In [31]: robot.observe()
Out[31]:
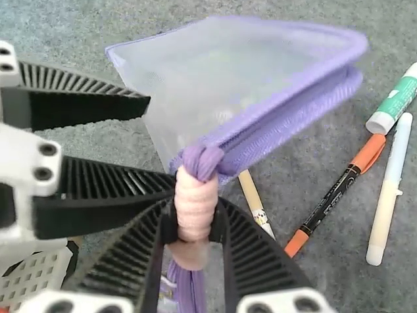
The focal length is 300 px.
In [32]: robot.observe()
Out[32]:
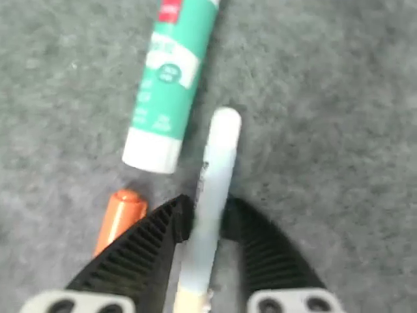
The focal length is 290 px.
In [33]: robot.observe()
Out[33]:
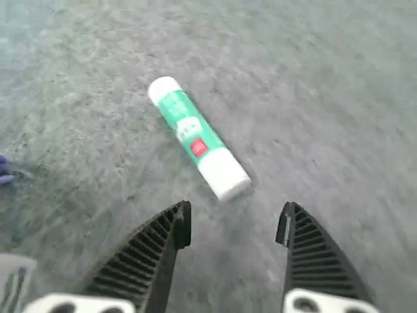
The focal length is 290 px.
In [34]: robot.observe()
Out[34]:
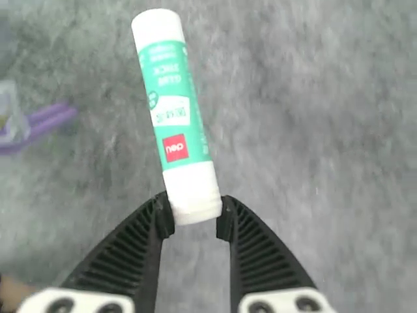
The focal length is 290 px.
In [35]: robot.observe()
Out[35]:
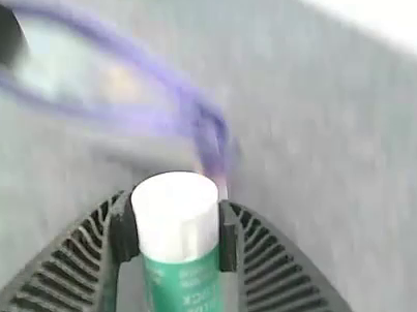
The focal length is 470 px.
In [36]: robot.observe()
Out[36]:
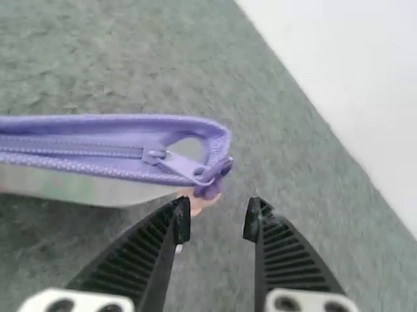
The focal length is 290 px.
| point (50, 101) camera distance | 31 cm |
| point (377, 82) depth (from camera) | 42 cm |
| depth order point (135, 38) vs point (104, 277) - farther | Point (135, 38) |
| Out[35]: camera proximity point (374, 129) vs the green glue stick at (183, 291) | The green glue stick at (183, 291) |
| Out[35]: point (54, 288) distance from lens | 9 cm |
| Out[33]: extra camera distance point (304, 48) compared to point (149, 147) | 4 cm |
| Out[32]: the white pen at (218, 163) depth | 11 cm |
